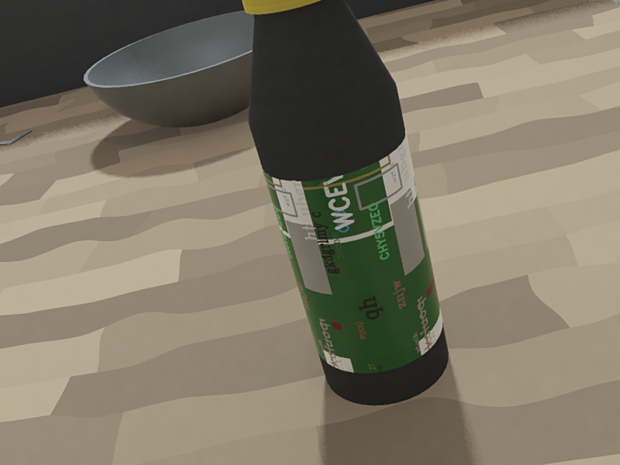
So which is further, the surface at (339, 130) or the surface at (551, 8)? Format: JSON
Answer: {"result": "surface at (551, 8)"}
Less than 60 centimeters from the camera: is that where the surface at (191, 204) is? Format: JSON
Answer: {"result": true}
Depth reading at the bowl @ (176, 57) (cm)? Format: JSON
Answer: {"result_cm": 64.6}
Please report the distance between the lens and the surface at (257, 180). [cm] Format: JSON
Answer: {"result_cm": 44.8}
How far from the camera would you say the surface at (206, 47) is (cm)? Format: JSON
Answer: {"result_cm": 64.9}
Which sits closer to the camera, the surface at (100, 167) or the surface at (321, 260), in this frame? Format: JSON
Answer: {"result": "surface at (321, 260)"}
